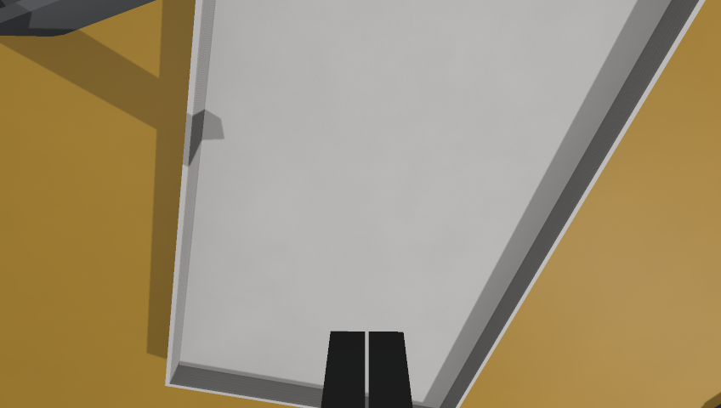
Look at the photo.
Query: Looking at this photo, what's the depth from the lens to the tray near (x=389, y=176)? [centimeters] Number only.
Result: 18
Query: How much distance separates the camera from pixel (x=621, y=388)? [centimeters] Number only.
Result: 26
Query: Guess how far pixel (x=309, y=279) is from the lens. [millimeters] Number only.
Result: 208
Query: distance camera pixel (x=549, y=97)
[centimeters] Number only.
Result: 17
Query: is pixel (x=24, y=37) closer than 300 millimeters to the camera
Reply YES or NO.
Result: YES
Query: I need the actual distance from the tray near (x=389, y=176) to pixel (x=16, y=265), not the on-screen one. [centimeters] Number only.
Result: 22
